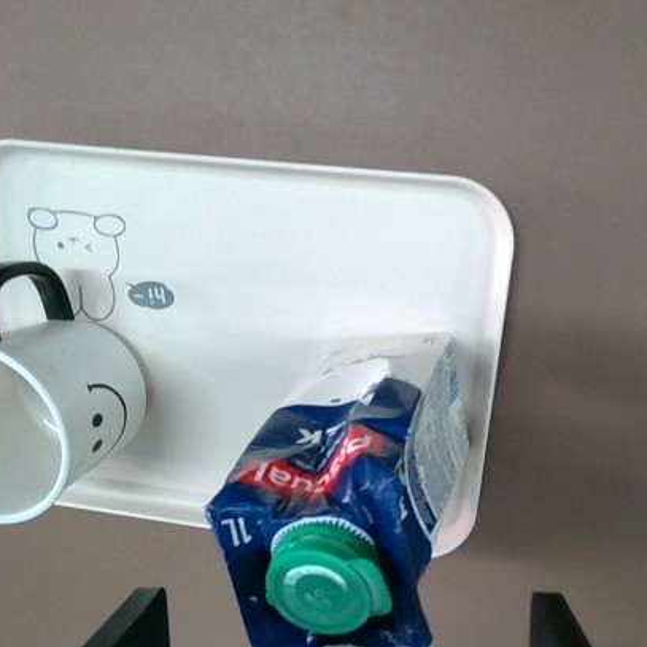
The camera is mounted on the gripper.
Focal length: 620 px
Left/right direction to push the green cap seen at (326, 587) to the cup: left.
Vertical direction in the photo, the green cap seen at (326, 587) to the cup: up.
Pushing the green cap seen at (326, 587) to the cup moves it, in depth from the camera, farther
